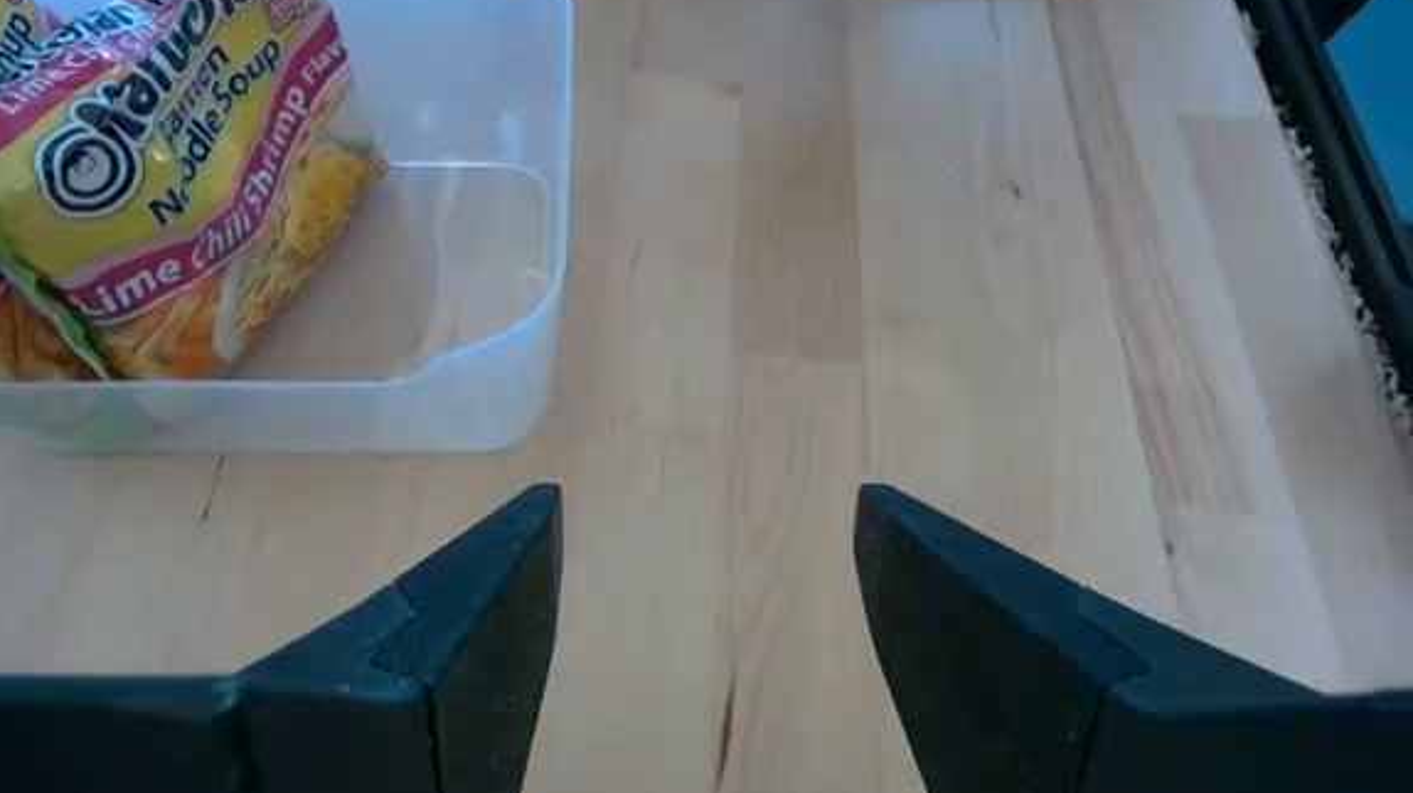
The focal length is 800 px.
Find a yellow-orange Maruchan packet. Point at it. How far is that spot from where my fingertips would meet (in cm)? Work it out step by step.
Where the fingertips would meet: pixel (706, 513), depth ≈ 11.0 cm
Yellow-orange Maruchan packet: pixel (151, 173), depth ≈ 19.1 cm
Forward = object depth - fingertip depth = 19.1 - 11.0 = 8.1 cm
Right of the fingertips ≈ -12.6 cm
Down from the fingertips ≈ -6.7 cm
Distance = √(forward² + right² + down²) = √(8.1² + (-12.6)² + (-6.7)²) = 16.4 cm
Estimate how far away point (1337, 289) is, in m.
0.304
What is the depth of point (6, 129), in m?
0.170
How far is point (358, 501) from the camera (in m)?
0.249
